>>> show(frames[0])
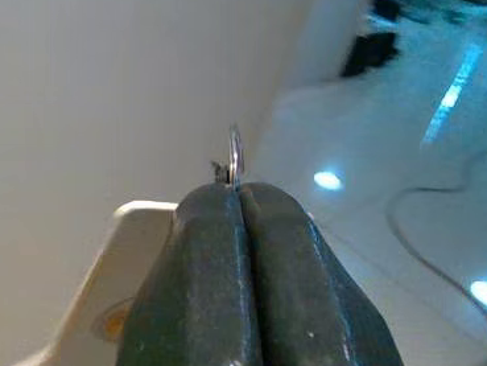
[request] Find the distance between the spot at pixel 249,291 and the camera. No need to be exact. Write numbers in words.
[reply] Three inches
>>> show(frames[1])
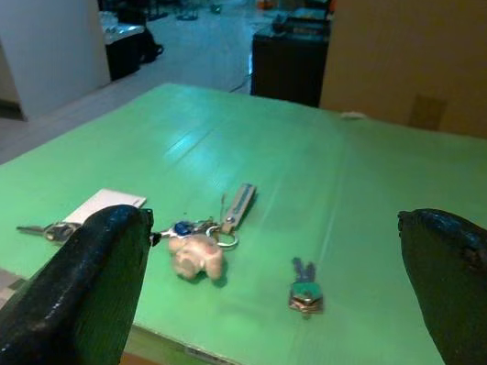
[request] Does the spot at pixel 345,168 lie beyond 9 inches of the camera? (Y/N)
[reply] Y
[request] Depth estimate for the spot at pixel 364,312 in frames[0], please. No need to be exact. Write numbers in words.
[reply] Three inches
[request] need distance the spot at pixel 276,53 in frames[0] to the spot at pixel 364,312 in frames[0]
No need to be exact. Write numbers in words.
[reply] Thirty-one inches
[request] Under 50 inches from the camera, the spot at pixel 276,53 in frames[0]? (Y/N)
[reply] Y
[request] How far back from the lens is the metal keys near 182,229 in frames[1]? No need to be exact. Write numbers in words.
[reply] Thirteen inches
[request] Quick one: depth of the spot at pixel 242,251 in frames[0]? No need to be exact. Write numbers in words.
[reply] Three inches
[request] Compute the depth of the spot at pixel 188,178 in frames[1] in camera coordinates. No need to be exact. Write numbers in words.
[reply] Sixteen inches
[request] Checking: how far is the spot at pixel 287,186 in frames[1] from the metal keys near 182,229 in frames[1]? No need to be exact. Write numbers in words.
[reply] Five inches
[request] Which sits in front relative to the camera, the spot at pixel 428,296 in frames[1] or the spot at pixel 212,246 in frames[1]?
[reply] The spot at pixel 428,296 in frames[1]
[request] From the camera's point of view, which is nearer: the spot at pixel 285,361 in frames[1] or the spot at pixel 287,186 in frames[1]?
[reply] The spot at pixel 285,361 in frames[1]
